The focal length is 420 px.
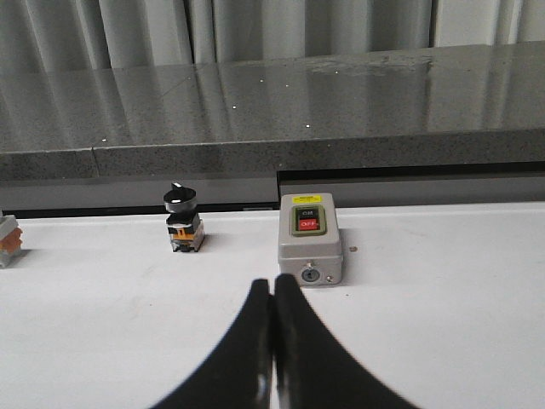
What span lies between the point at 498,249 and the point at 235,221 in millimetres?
289

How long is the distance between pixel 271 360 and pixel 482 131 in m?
0.461

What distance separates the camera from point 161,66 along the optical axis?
1027mm

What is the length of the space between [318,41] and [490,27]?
38.8cm

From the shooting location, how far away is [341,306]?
371mm

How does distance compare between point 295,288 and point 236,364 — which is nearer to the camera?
point 236,364

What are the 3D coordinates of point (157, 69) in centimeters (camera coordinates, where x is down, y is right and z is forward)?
(-29.4, -26.2, 98.9)

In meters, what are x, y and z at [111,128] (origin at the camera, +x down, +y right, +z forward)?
(-0.091, -0.218, 0.581)

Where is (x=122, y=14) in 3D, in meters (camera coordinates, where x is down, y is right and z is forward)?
(-0.439, -0.360, 1.033)

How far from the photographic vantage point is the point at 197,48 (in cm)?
104.1

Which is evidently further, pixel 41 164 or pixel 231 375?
pixel 41 164

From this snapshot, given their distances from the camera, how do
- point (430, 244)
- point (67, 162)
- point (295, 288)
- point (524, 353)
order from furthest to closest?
point (67, 162), point (430, 244), point (524, 353), point (295, 288)

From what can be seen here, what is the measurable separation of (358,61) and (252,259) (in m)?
0.616

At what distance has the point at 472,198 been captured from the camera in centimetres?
51.5

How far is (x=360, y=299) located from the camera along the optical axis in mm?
376

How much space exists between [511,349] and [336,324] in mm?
130

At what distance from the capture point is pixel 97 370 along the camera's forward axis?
32.9 cm

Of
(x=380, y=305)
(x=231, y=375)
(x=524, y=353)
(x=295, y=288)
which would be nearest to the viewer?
(x=231, y=375)

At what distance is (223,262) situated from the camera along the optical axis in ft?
1.457

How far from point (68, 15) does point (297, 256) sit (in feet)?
3.234

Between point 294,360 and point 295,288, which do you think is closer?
point 294,360

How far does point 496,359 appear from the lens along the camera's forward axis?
0.309 meters

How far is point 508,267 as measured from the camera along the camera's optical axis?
0.401m
